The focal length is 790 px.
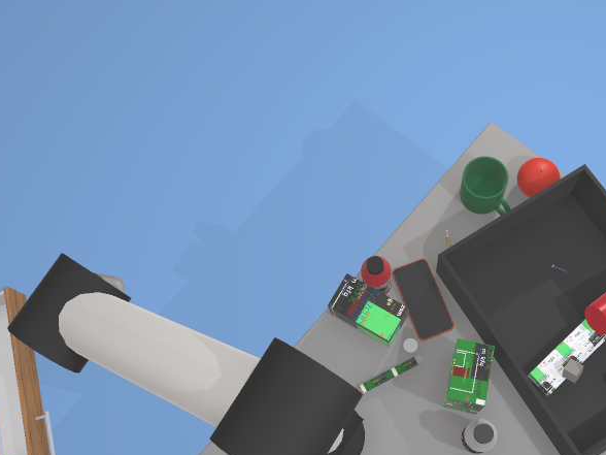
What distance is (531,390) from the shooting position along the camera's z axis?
1255 millimetres

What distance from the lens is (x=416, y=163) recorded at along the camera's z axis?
2.353 meters

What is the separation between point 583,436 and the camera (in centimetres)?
133.0

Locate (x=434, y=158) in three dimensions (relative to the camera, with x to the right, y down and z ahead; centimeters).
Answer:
(39.2, -20.6, 235.1)

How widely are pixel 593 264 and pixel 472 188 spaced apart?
257mm

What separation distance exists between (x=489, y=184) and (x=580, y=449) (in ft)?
1.630

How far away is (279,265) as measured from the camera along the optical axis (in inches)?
91.01

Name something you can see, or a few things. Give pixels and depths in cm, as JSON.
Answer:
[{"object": "bottle", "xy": [377, 273], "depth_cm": 134.0}]

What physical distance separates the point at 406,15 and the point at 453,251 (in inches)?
53.68

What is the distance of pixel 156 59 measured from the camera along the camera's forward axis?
2.576m

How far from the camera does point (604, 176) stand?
2267 mm

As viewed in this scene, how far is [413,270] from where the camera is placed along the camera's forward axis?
4.754 feet

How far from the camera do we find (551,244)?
143.6 cm

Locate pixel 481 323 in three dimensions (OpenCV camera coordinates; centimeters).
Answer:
(30.1, 16.1, 132.3)

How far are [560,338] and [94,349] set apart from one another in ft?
2.848
